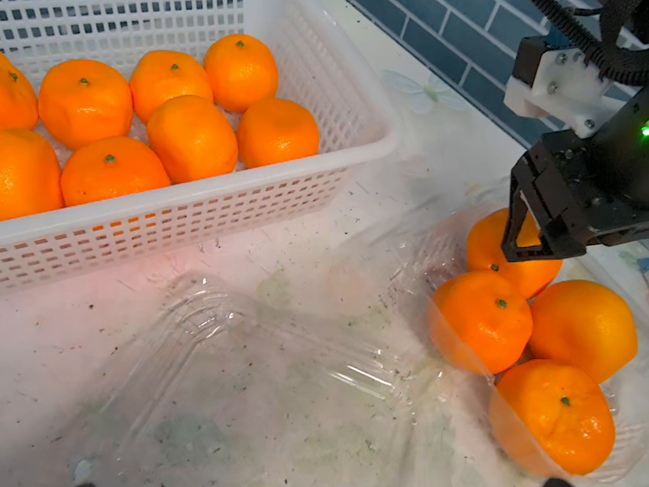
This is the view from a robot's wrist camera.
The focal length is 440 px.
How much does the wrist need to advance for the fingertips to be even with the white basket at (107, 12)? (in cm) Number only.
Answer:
39.5
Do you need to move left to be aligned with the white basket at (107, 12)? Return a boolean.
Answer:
True
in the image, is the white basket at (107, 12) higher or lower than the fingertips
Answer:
Higher
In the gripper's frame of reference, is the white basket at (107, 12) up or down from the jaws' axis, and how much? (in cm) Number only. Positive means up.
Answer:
7.4
